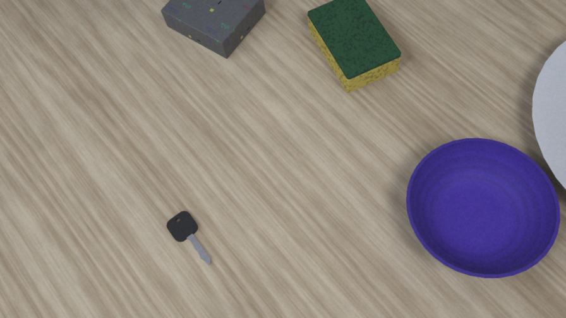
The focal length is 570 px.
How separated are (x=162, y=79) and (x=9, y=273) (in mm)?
241

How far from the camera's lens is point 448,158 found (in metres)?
0.517

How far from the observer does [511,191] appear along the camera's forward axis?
51.2cm

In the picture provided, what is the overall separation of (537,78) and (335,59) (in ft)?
0.633

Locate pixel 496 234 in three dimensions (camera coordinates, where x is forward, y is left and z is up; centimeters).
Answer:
(50.1, -18.9, -6.7)

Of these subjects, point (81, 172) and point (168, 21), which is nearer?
point (81, 172)

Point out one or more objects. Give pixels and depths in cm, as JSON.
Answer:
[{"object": "key", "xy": [186, 232], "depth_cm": 52.7}, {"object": "bowl", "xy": [482, 207], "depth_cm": 51.3}, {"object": "sponge", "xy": [354, 42], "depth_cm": 56.6}]

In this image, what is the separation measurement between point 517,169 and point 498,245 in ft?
0.232

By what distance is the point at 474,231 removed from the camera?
1.655 ft

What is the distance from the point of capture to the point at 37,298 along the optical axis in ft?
1.695

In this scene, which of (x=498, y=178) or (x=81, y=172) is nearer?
(x=498, y=178)

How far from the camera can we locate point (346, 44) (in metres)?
0.566

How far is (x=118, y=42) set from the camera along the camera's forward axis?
63.2 cm

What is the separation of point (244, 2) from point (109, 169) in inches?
8.77

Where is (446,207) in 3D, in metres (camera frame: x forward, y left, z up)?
(0.516, -0.149, -0.044)

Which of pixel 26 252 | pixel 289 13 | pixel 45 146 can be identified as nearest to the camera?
pixel 26 252

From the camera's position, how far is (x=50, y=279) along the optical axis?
523 millimetres

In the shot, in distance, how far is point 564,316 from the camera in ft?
1.548
